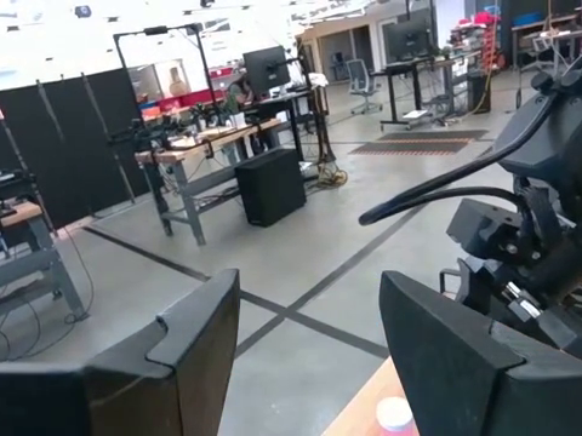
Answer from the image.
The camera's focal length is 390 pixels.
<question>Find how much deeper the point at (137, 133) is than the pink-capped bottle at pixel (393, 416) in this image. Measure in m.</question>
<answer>3.40 m</answer>
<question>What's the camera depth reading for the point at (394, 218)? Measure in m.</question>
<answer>3.08 m</answer>
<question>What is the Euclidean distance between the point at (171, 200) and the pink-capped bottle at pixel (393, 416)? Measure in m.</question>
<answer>4.00 m</answer>
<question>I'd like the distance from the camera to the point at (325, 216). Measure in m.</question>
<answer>3.40 m</answer>
